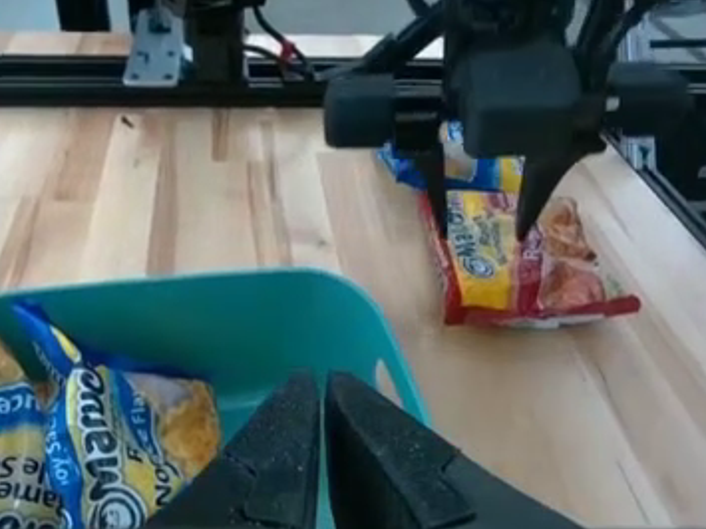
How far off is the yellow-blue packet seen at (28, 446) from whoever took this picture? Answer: 22.1 cm
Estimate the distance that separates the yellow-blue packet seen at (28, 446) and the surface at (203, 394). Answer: 9.2 cm
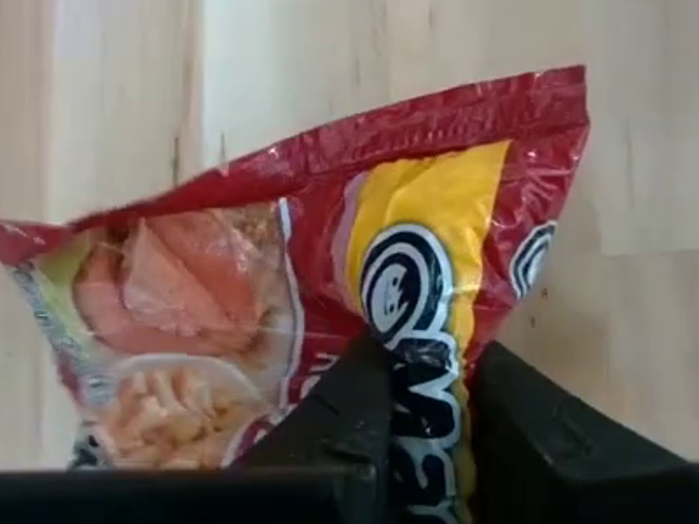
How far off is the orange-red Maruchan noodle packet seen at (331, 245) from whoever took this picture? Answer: 10.0 cm
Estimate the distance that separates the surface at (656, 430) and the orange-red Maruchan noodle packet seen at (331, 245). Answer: 7.6 cm
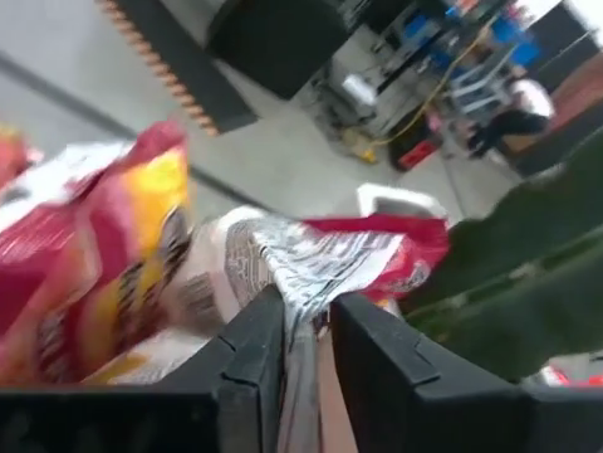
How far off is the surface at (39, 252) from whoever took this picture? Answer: 11.5 cm
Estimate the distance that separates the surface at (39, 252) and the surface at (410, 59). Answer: 340.2 cm
